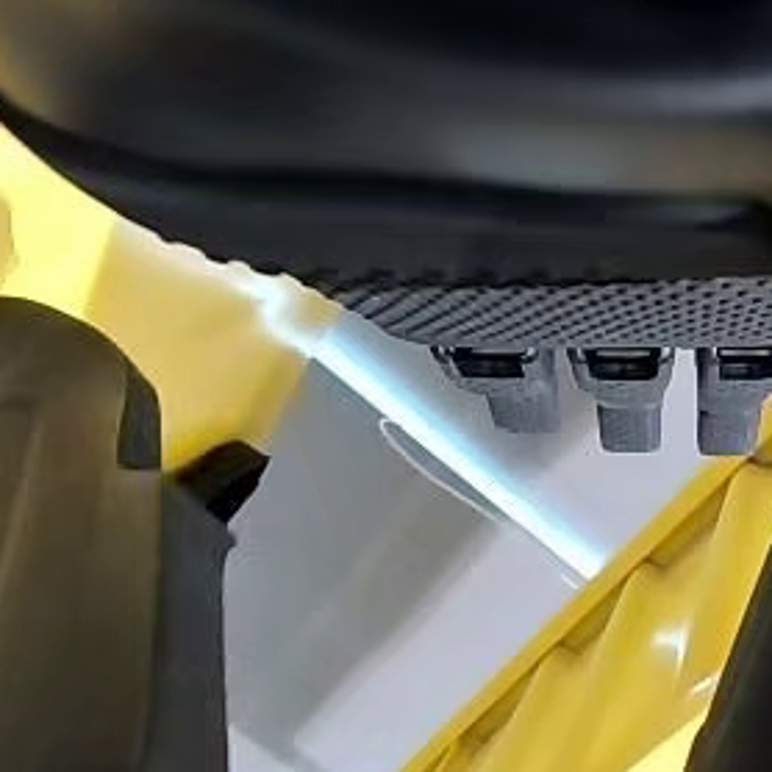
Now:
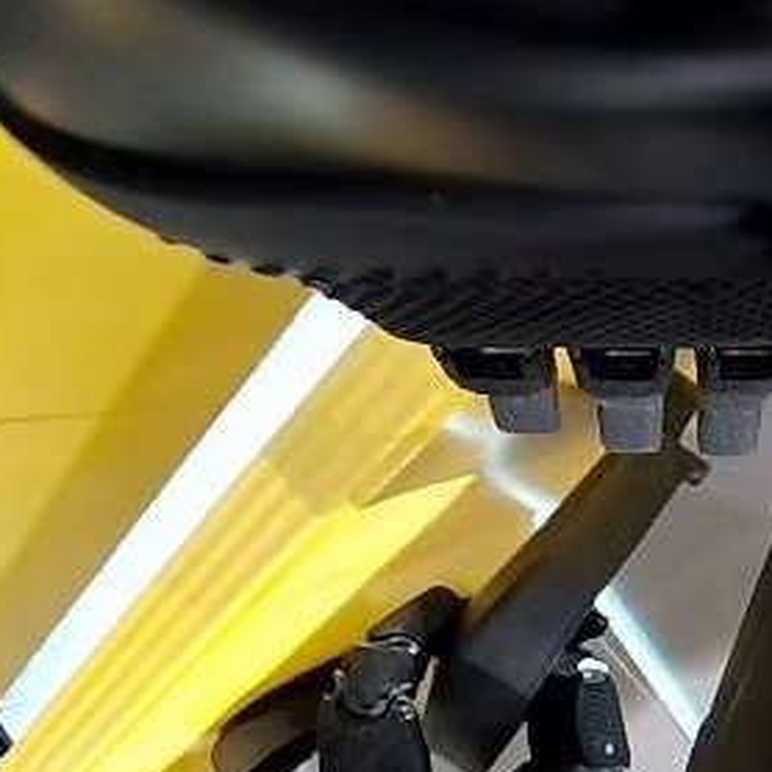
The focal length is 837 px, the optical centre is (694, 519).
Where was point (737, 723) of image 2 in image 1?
on the gripper
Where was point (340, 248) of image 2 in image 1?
on the gripper
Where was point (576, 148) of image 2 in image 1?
on the gripper
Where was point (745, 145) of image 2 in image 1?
on the gripper
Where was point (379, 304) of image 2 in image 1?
on the gripper
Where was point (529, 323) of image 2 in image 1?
on the gripper
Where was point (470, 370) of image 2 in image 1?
on the gripper
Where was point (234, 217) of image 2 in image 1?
on the gripper
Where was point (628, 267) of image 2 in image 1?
on the gripper
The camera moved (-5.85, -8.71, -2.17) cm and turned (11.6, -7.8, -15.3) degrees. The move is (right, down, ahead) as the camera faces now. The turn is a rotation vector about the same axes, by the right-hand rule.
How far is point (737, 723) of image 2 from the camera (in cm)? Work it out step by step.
Same point in image 1: it moves with the camera, so can't triangulate
Estimated depth ≈ 7.6 cm
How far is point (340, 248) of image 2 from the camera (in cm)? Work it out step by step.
Same point in image 1: it moves with the camera, so can't triangulate
Estimated depth ≈ 6.5 cm
